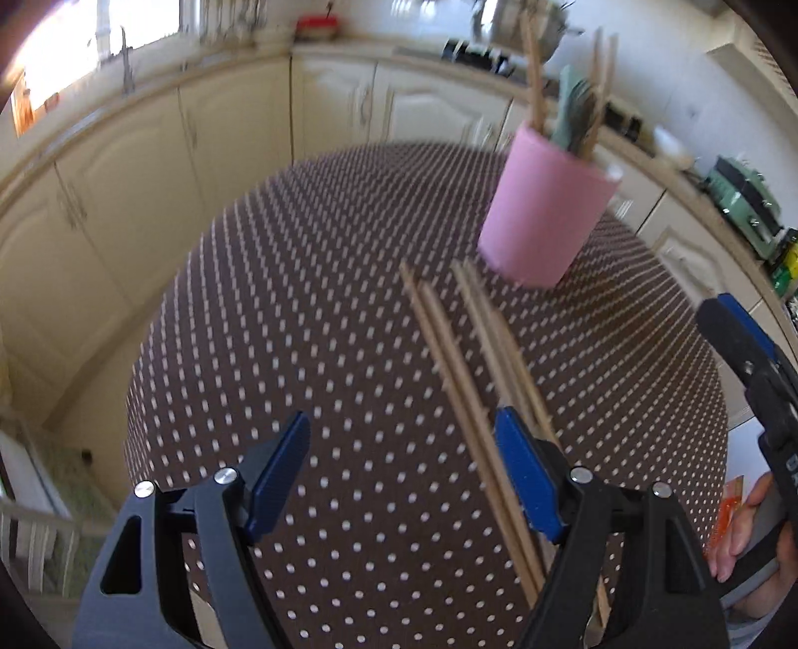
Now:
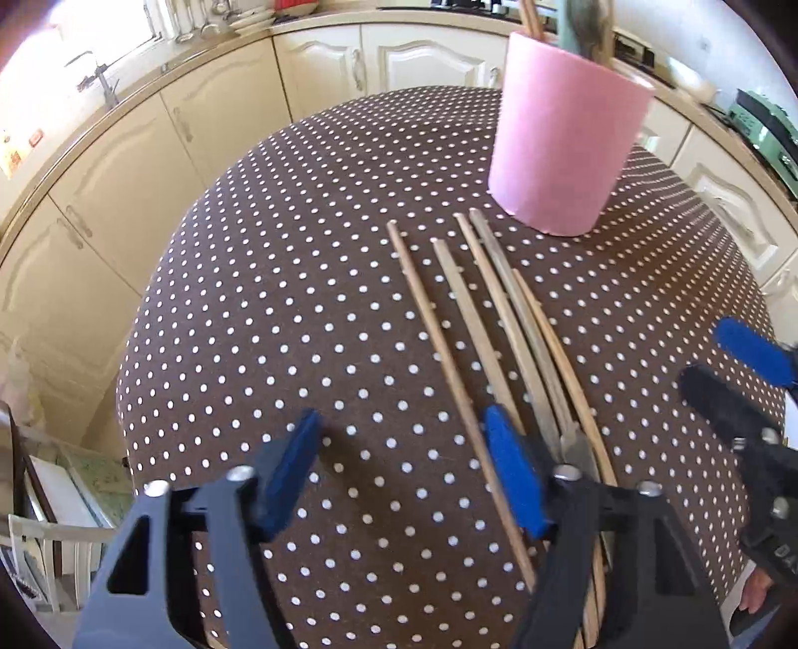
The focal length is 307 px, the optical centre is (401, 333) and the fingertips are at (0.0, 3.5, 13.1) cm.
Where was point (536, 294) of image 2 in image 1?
[511, 331]
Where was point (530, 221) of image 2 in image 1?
[510, 274]
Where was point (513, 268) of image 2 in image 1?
[494, 310]
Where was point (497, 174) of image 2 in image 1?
[487, 236]
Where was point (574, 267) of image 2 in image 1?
[542, 311]
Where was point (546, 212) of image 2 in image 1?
[523, 268]
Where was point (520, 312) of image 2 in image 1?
[498, 343]
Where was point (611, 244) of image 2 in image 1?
[574, 295]
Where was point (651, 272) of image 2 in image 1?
[606, 321]
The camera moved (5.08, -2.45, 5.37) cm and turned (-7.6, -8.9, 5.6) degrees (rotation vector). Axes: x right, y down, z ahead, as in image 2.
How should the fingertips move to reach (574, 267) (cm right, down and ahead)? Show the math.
Match in image 1: (542, 311)
Lens distortion: too large to triangulate
Depth ~ 14.7 cm
Right of the camera ~ 9.6 cm
Down from the camera ~ -3.7 cm
From the fingertips = (right, down, depth) - fingertips = (9.6, -3.7, 14.7) - (0.0, 3.5, 13.1) = (9.6, -7.2, 1.6) cm
Would the fingertips close on that exact spot? no
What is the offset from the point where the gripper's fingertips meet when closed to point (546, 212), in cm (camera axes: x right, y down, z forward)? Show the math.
Match in image 1: (523, 268)
Lens distortion: too large to triangulate
Depth ~ 14.5 cm
Right of the camera ~ 7.9 cm
Down from the camera ~ -6.6 cm
From the fingertips = (right, down, depth) - fingertips = (7.9, -6.6, 14.5) - (0.0, 3.5, 13.1) = (7.9, -10.1, 1.4) cm
Would the fingertips close on that exact spot? no
